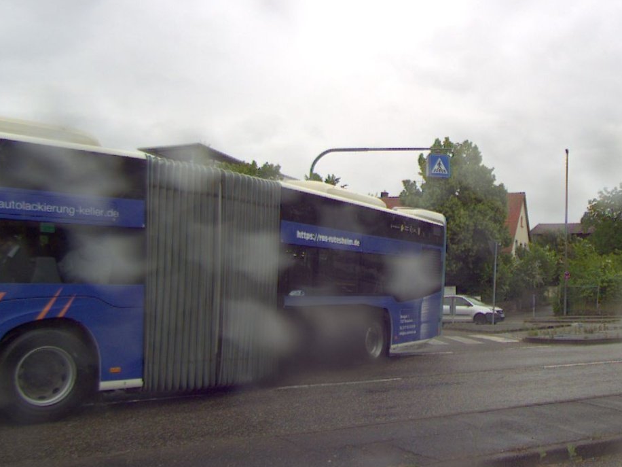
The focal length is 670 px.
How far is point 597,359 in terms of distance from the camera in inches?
461

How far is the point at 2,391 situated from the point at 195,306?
2.23 metres

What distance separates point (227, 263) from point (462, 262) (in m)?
36.7

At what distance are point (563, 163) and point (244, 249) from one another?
122 feet

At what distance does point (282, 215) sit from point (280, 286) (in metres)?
0.95

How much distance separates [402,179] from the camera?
44.7 meters

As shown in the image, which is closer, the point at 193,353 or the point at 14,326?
the point at 14,326

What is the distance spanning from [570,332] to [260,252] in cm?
1091

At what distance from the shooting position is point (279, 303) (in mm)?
9354

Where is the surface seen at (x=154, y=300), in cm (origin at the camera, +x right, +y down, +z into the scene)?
(-179, 75, 798)

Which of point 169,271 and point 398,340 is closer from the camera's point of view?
point 169,271

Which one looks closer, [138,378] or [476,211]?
[138,378]

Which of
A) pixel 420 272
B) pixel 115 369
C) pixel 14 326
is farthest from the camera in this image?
pixel 420 272

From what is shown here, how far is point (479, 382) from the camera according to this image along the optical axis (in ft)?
30.0

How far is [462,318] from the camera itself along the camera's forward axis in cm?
2889

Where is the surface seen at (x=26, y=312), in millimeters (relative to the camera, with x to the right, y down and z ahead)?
(-2840, 774, 7099)

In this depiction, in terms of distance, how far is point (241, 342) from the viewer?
28.6ft

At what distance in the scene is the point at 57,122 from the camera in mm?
7697

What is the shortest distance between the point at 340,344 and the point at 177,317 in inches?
141

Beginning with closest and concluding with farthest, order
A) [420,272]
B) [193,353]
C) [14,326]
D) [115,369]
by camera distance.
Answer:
[14,326] → [115,369] → [193,353] → [420,272]

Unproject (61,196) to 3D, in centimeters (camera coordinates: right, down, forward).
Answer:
(-257, -35, 737)

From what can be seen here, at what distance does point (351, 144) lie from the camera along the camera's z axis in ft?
77.2

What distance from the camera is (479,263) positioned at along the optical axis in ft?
142
